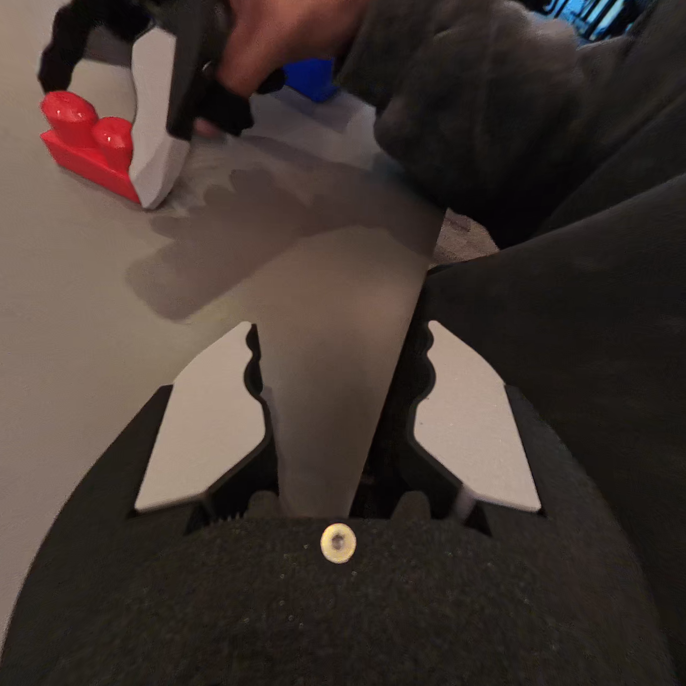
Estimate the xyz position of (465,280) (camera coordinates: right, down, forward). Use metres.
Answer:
(0.096, -0.049, 0.224)

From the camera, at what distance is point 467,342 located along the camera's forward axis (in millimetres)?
201

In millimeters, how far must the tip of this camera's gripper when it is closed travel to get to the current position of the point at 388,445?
92

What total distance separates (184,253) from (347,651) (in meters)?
0.217

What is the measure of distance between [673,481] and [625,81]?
0.849 ft

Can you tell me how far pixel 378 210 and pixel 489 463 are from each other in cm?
25.8

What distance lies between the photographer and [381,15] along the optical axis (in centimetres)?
18.0

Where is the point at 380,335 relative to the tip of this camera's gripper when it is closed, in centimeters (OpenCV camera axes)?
(2.9, 0.4, 6.9)

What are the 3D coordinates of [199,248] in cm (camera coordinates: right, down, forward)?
(-10.1, -6.6, 20.1)

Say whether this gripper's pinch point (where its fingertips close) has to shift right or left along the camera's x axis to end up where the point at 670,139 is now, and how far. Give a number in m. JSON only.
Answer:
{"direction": "right", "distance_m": 0.180}

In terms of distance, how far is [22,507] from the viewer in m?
0.122

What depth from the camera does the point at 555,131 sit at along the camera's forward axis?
8.63 inches

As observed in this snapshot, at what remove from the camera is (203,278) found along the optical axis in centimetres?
19.2

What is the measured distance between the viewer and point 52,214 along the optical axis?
0.182m

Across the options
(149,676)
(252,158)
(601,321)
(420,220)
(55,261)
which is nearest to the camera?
(149,676)

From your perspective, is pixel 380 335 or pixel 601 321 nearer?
pixel 601 321

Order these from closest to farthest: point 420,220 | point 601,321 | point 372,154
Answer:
1. point 601,321
2. point 420,220
3. point 372,154

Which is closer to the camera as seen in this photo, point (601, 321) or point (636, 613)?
point (636, 613)

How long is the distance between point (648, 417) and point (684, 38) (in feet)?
0.769

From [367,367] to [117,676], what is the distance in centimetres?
17.0

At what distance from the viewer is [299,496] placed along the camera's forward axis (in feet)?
0.502

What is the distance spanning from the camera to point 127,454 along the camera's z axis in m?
0.068

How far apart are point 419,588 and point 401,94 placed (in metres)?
0.286

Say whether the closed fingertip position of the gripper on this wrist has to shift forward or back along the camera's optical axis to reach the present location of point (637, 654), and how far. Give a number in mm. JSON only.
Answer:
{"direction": "back", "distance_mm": 102}

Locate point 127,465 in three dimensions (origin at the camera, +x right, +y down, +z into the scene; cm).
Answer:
(-4.9, 2.8, 6.5)

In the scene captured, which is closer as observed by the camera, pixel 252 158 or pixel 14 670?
pixel 14 670

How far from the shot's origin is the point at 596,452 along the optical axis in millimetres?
126
